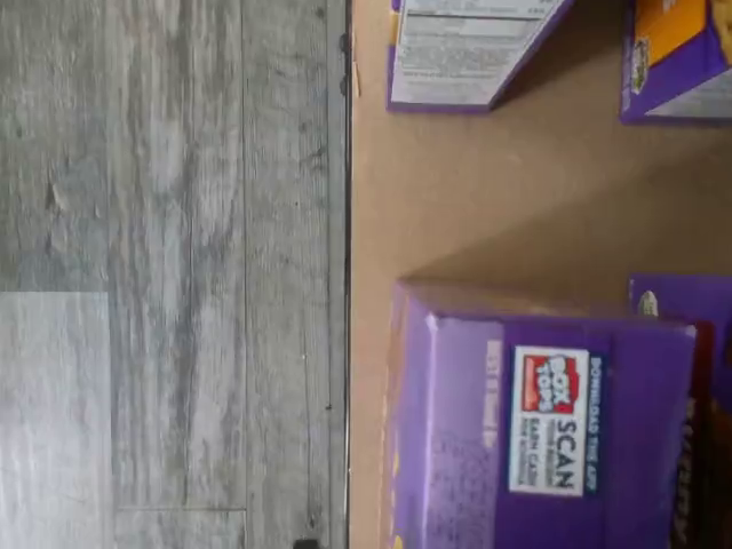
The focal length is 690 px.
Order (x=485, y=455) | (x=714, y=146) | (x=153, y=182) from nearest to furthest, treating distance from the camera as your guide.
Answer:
(x=485, y=455) < (x=714, y=146) < (x=153, y=182)

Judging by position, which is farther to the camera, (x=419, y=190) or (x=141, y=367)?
(x=141, y=367)

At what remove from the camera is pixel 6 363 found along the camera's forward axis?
0.389 metres

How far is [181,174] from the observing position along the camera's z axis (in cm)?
38.5

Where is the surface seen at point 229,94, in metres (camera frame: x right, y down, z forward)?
(-0.081, -0.107, 0.383)

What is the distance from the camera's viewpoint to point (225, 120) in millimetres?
384

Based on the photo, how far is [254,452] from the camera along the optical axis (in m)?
0.391

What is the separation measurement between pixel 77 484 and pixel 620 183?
330mm

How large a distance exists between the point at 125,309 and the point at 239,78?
143 mm

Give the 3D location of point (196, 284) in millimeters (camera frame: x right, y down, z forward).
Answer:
(-101, -2, 387)

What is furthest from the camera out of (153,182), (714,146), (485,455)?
(153,182)

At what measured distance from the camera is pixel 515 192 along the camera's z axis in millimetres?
316

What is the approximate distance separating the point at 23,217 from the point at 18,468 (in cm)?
14.1

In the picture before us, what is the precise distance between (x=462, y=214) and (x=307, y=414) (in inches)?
5.96

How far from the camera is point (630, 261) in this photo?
12.45 inches

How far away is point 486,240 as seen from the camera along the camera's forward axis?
317 millimetres

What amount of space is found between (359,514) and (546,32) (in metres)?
0.224

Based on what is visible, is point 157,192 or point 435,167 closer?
point 435,167

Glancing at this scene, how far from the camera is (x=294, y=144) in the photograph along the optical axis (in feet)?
1.262

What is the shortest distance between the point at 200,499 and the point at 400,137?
9.10 inches

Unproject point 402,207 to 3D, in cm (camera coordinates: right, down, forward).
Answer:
(1.2, -3.7, 31.7)

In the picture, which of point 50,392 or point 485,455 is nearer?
point 485,455

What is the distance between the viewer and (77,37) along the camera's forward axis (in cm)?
38.1
